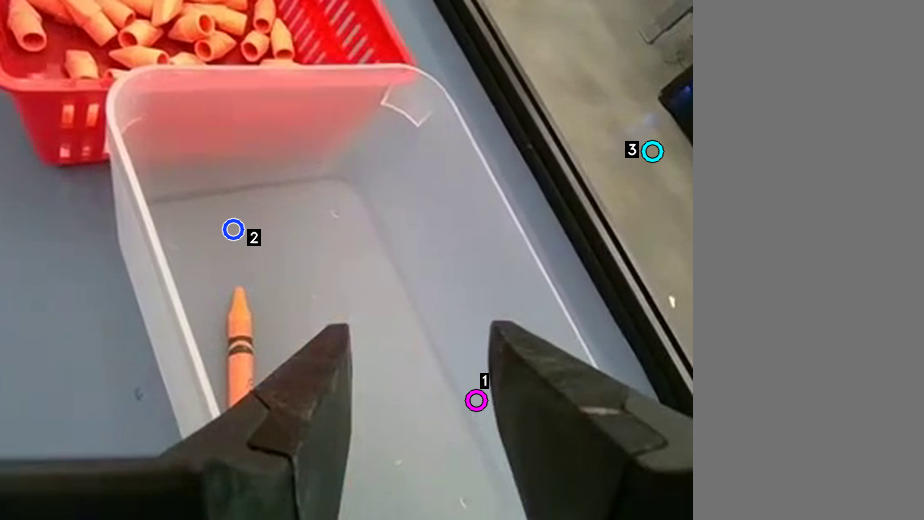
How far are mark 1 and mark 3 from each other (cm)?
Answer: roughly 222.5 cm
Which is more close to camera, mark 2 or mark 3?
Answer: mark 2
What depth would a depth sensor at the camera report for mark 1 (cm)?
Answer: roughly 22.7 cm
